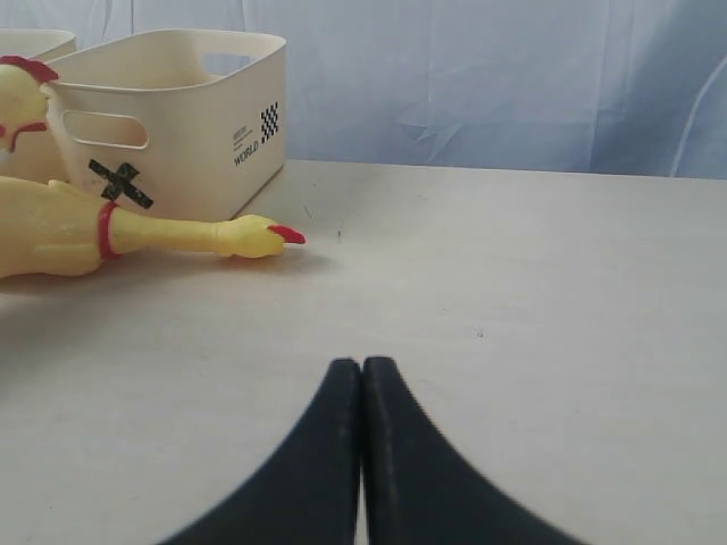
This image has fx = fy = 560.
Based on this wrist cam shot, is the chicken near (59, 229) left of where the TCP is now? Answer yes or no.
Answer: yes
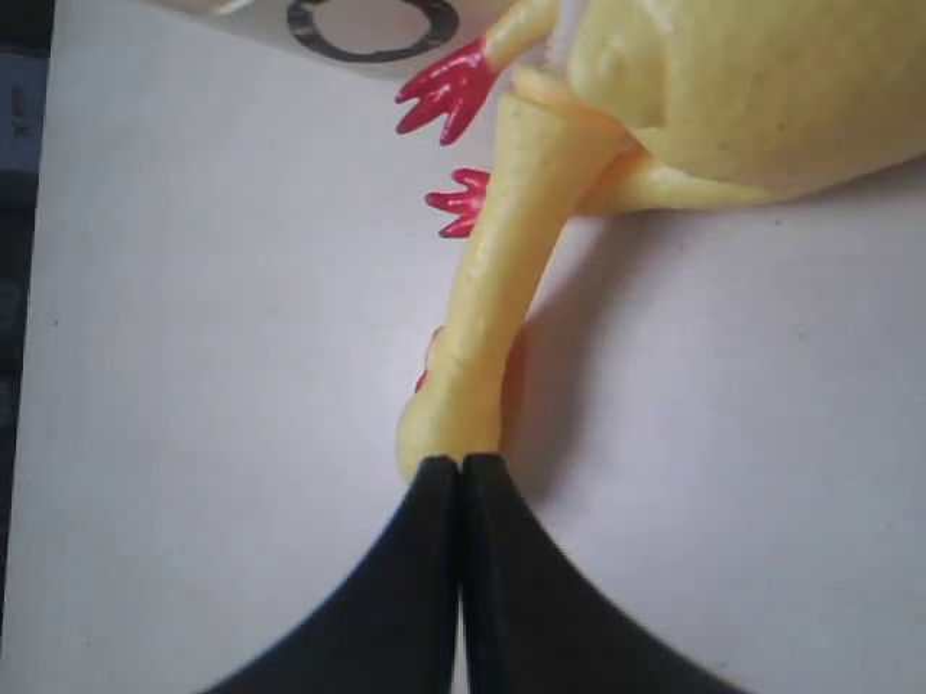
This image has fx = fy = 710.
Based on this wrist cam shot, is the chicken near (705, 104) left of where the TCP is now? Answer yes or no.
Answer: no
